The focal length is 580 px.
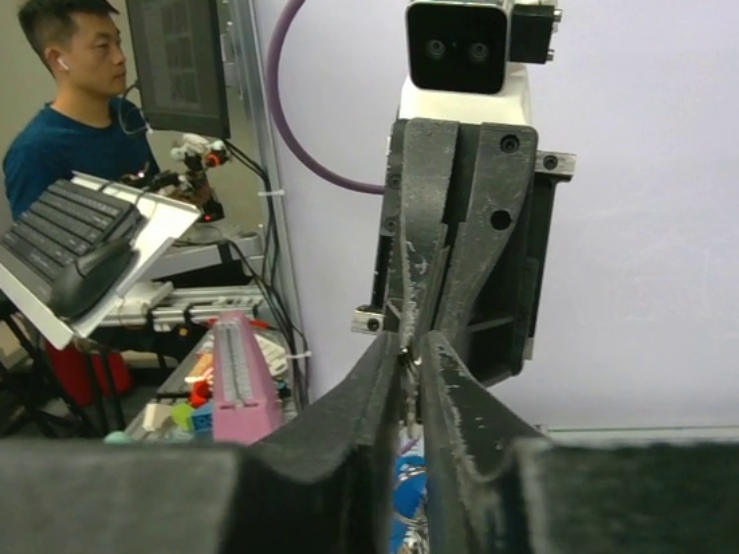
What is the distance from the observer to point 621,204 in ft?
2.629

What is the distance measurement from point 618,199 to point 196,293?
1.059 m

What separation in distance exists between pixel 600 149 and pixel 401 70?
11.65 inches

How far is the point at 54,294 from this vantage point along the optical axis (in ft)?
2.043

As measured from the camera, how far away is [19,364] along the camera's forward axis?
2.592 m

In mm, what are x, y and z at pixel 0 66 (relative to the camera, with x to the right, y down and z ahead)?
(-1444, -829, 2368)

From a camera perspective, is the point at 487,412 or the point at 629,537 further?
the point at 487,412

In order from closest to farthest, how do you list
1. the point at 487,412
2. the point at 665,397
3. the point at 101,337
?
the point at 487,412 → the point at 665,397 → the point at 101,337

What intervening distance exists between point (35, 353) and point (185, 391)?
71.86 inches

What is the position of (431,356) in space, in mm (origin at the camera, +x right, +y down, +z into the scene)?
(13, 17, 123)

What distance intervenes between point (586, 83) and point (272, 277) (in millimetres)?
525

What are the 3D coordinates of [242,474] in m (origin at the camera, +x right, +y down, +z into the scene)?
(-0.007, 0.011, 0.033)

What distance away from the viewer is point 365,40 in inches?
30.10

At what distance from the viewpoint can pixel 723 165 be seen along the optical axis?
761mm

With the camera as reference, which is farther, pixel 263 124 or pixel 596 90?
pixel 263 124

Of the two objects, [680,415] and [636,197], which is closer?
[636,197]

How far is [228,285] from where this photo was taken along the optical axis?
155.0 centimetres

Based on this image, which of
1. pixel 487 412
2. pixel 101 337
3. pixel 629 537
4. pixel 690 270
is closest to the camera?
pixel 629 537

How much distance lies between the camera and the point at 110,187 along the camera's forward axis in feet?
2.680

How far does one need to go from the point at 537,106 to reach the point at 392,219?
23.78 inches

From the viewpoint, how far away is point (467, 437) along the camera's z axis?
0.080m

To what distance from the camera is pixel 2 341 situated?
2.575 meters

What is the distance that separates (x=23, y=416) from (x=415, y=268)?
2911mm
